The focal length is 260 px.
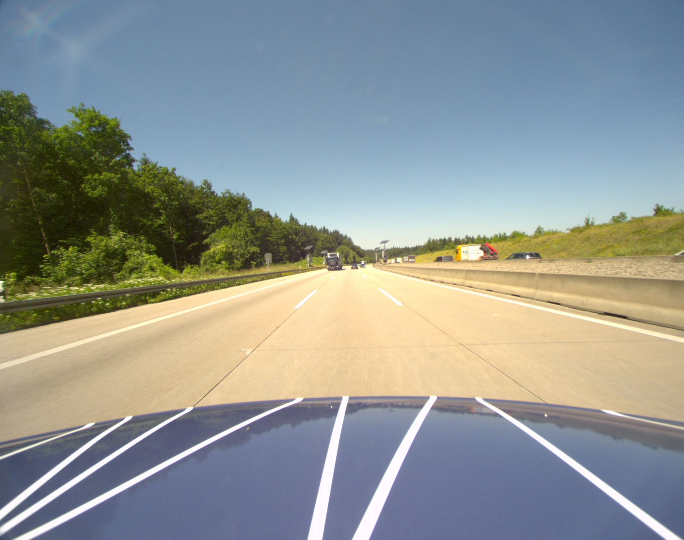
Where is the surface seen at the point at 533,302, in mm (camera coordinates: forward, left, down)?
(9416, -7007, 1189)

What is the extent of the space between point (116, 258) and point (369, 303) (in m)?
17.8

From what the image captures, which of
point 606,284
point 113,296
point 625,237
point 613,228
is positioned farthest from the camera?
point 613,228

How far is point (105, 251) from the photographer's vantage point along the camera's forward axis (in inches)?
690

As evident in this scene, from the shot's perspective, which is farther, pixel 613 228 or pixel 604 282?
pixel 613 228

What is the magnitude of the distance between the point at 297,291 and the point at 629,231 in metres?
42.8

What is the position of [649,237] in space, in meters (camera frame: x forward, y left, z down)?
(29.04, -35.05, -3.69)

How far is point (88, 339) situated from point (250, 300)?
20.2 feet

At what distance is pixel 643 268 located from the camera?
348 inches

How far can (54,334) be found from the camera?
698 centimetres

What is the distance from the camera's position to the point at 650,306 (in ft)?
19.0

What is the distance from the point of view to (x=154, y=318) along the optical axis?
349 inches

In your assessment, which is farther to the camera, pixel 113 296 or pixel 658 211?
pixel 658 211

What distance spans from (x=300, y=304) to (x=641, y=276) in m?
11.2

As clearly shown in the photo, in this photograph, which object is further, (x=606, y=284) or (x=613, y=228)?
(x=613, y=228)

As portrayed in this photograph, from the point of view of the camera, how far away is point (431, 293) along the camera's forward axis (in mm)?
13128

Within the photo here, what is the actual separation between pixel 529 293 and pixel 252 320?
1011cm

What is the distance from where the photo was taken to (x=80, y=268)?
15604 millimetres

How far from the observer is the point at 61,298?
843cm

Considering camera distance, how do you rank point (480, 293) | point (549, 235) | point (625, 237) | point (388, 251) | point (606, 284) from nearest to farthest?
point (606, 284) < point (480, 293) < point (625, 237) < point (549, 235) < point (388, 251)

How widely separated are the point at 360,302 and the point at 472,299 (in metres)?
4.75

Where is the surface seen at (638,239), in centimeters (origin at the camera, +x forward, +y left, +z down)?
(2989, -3482, -358)

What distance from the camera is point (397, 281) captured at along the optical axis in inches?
858
